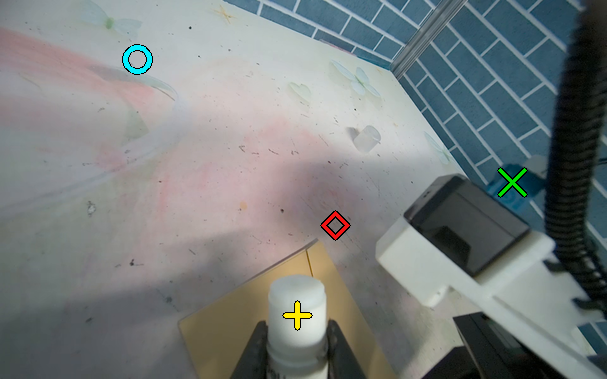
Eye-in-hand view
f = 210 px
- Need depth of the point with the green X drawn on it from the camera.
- Roughly 0.081 metres
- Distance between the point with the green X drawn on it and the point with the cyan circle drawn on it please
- Roughly 0.260 metres
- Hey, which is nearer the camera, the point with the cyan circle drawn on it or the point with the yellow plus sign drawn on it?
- The point with the yellow plus sign drawn on it
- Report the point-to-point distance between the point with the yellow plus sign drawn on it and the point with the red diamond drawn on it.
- Roughly 0.133 metres
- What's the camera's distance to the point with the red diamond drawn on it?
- Roughly 0.200 metres
